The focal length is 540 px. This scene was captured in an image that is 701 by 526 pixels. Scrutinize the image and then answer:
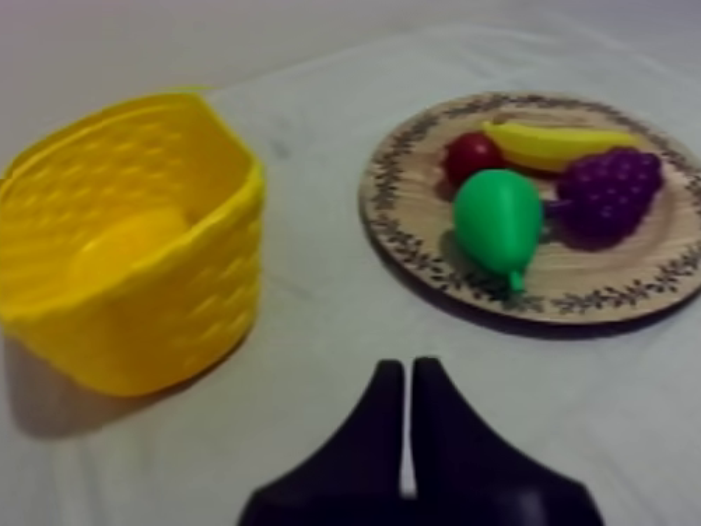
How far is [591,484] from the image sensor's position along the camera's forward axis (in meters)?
0.261

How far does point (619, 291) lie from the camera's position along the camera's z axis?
0.344m

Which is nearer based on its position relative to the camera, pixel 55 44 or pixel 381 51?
pixel 55 44

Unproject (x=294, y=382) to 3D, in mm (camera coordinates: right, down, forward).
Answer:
(-36, 76, 339)

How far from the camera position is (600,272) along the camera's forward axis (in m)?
0.364

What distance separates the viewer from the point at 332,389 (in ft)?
1.090

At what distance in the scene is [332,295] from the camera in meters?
0.389

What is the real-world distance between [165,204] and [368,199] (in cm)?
19.1

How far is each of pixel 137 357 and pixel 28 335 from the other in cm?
6.9

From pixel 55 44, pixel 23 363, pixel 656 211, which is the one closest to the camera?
pixel 23 363

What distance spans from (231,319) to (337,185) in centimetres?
19.1

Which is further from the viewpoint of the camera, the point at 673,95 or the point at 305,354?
the point at 673,95

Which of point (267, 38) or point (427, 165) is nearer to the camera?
point (427, 165)

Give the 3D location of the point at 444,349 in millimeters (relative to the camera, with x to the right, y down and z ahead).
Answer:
(60, 56, 344)

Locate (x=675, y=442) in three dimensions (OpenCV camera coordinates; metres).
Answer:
(0.191, 0.108, 0.267)

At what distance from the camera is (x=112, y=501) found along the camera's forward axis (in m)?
0.287

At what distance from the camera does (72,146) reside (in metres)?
0.418

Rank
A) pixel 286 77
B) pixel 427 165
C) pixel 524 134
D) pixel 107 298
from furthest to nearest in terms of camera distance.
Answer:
1. pixel 286 77
2. pixel 427 165
3. pixel 524 134
4. pixel 107 298

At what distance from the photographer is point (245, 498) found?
0.284 meters

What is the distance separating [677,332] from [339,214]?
0.283 metres

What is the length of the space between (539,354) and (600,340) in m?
0.045

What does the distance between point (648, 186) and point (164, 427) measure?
0.398 m

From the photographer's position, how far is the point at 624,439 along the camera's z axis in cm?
27.6
